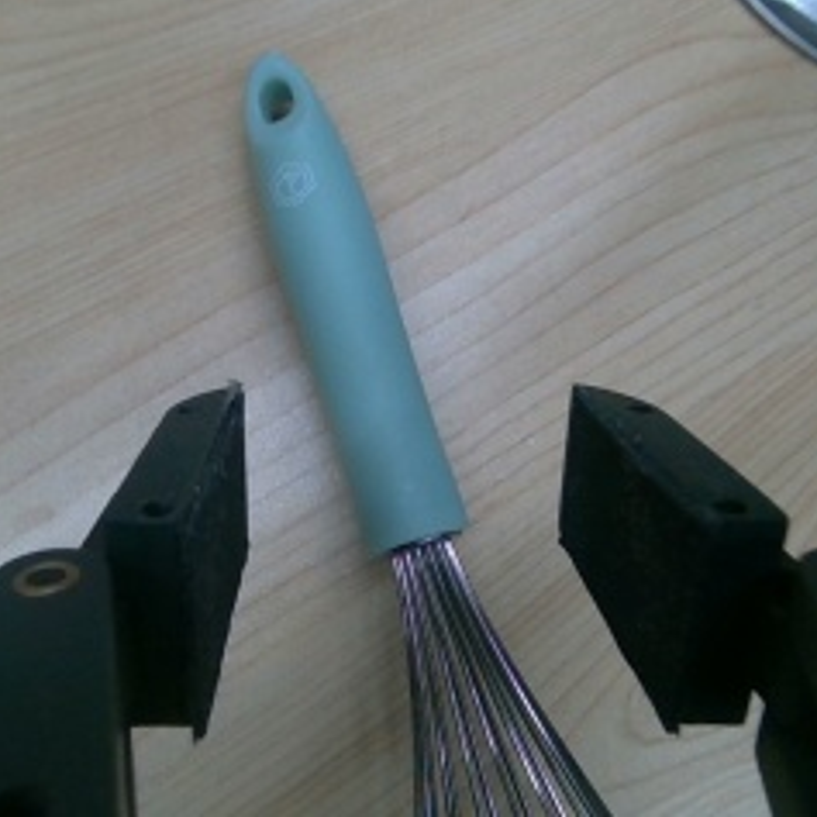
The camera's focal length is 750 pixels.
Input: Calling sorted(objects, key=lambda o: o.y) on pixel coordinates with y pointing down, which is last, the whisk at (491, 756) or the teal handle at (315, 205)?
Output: The whisk.
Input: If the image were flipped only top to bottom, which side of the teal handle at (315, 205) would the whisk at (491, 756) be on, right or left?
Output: Right.
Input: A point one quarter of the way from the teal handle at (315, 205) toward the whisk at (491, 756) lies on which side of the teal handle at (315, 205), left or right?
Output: Right.
